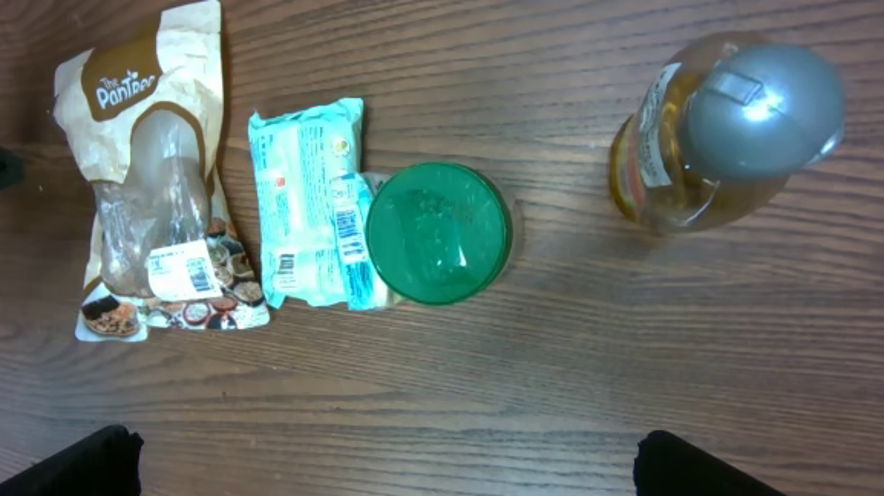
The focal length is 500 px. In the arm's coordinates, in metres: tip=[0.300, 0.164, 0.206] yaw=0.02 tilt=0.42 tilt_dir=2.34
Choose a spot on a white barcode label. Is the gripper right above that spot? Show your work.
White barcode label: at (178, 274)
Spot straight below the gripper: (507, 290)
Offset right in the picture ~ -0.212 m
Offset up in the picture ~ 0.004 m
Picture right, in the arm's axes = (cos(yaw), sin(yaw)) = (cos(0.02), sin(0.02)) = (1.000, 0.020)
Picture up, in the arm's axes = (-sin(yaw), cos(yaw)) = (-0.020, 1.000)
Move = offset right * picture right + offset up * picture up = -0.212 * (1.000, 0.020) + 0.004 * (-0.020, 1.000) = (-0.212, 0.000) m
Goal = tip + move = (0.300, 0.164) + (-0.212, 0.000) = (0.088, 0.164) m
Distance to move = sqrt((-0.212)**2 + 0.000**2) = 0.212 m
Lined up (within 0.02 m)? 0.212 >= 0.02, so no
